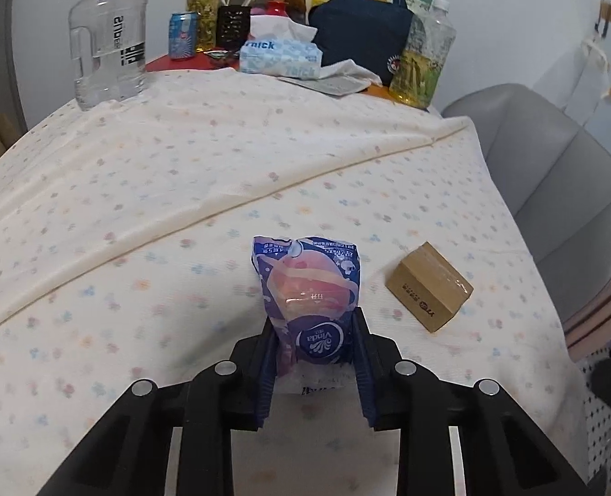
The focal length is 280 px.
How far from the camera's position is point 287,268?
120 mm

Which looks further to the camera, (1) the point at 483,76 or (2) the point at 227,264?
(1) the point at 483,76

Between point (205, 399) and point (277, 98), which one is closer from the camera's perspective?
point (205, 399)

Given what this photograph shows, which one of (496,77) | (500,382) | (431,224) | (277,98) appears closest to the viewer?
(500,382)

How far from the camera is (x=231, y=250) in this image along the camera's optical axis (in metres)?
0.17

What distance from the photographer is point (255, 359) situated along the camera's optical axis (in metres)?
0.08

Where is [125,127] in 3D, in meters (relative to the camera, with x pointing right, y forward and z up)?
(-0.186, 0.226, 0.123)

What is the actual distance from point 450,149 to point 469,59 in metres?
0.65

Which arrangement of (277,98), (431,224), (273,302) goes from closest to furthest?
(273,302), (431,224), (277,98)

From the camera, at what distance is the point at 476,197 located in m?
0.28

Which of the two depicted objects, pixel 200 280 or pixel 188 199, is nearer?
pixel 200 280

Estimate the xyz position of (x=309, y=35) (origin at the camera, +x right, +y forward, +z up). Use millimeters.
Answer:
(4, 384, 366)

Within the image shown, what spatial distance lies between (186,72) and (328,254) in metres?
0.45

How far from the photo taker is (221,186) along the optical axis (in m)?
0.19

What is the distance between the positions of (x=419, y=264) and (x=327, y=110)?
0.821 feet

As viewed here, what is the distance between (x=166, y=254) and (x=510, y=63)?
105.8 centimetres

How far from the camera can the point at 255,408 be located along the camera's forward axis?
6.6 centimetres

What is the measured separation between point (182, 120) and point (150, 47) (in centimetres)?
82.8

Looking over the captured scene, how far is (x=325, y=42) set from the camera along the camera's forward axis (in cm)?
45.0

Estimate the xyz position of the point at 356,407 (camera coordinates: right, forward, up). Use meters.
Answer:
(0.025, 0.124, -0.080)

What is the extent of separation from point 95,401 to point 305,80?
50.8 cm

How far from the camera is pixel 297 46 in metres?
0.39

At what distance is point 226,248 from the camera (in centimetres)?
17.4
